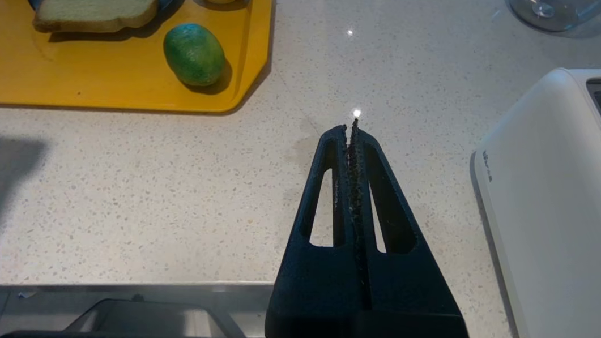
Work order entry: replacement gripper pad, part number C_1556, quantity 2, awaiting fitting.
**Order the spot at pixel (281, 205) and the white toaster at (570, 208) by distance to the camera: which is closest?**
The white toaster at (570, 208) is closer.

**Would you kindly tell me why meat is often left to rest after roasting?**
Resting lets the juices settle back through the meat, so it stays moister when carved.

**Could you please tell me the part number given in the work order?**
C_1556

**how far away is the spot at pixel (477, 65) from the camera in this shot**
The depth is 45.8 cm.

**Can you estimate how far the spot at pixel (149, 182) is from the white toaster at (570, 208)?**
Roughly 36.2 cm.

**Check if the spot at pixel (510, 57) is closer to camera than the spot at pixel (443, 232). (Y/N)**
N

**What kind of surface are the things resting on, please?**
A pale speckled countertop

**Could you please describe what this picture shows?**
A black gripper reaches over a pale speckled countertop, with a yellow tray holding a slice of bread and a green fruit at the upper left and a white appliance at the right.

